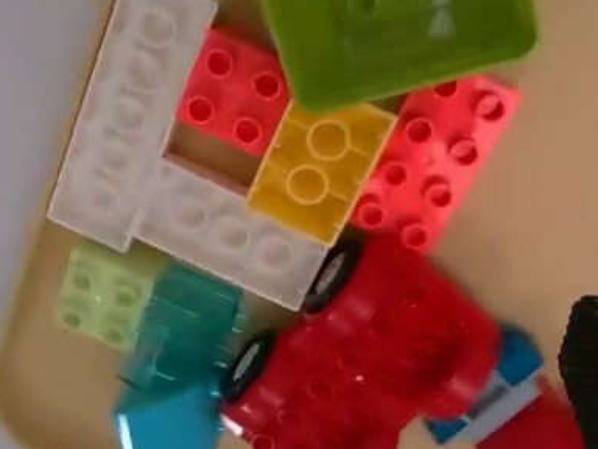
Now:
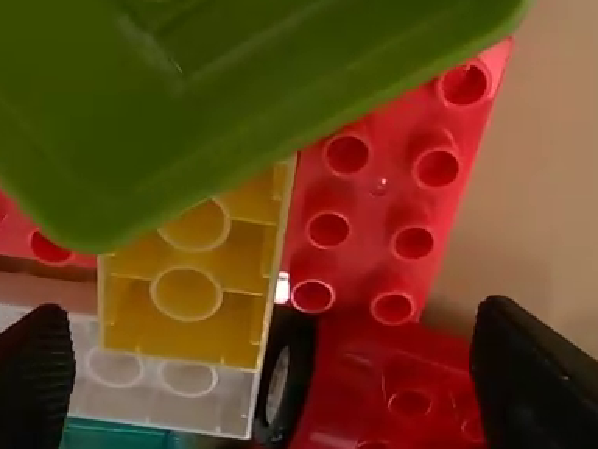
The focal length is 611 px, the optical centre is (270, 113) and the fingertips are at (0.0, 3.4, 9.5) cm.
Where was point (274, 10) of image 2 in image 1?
[411, 37]
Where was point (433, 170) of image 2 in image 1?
[462, 156]
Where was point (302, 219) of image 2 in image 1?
[384, 164]
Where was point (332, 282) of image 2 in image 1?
[385, 209]
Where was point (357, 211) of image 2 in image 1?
[414, 168]
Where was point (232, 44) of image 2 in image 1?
[385, 48]
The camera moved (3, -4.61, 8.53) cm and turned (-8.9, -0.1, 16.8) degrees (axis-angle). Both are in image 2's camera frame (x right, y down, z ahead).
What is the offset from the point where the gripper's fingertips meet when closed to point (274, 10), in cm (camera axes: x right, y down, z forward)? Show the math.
In image 1: (411, 37)
Lens distortion: small
With the camera's turn undone = (411, 37) rotated by (8.9, 0.1, -16.8) degrees = (374, -101)
Parallax in y = -101 - 10 = -111 px
Pixels from centre = -101 - 113 = -214 px
Depth = (focal length · move down - pixels from centre · move ahead) / parallax = (611 · (-4.61) - (-214) · 8.53) / (-111) = (-2816.71 - (-1825.42)) / (-111) = -991.29 / (-111) = 8.9 cm
Right of the camera = (x - centre x) · depth / focal length = (274 - 270) · 8.9 / 611 = 0.1 cm
Down from the camera = (y - centre y) · depth / focal length = (10 - 113) · 8.9 / 611 = -1.5 cm
From the fingertips = (right, down, depth) - fingertips = (0.1, -1.5, 8.9) - (0.0, 3.4, 9.5) = (0.1, -4.9, -0.6) cm
Between the fingers? no
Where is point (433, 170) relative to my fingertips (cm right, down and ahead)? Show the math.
In image 1: (462, 156)
Lens distortion: small
With the camera's turn undone = (462, 156) rotated by (8.9, 0.1, -16.8) degrees = (455, 4)
Parallax in y = 4 - 170 = -166 px
Pixels from centre = 4 - 113 = -109 px
Depth = (focal length · move down - pixels from centre · move ahead) / parallax = (611 · (-4.61) - (-109) · 8.53) / (-166) = (-2816.71 - (-929.77)) / (-166) = -1886.94 / (-166) = 11.4 cm
Right of the camera = (x - centre x) · depth / focal length = (433 - 270) · 11.4 / 611 = 3.0 cm
Down from the camera = (y - centre y) · depth / focal length = (170 - 113) · 11.4 / 611 = 1.1 cm
From the fingertips = (right, down, depth) - fingertips = (3.0, 1.1, 11.4) - (0.0, 3.4, 9.5) = (3.0, -2.3, 1.9) cm
Between the fingers? no
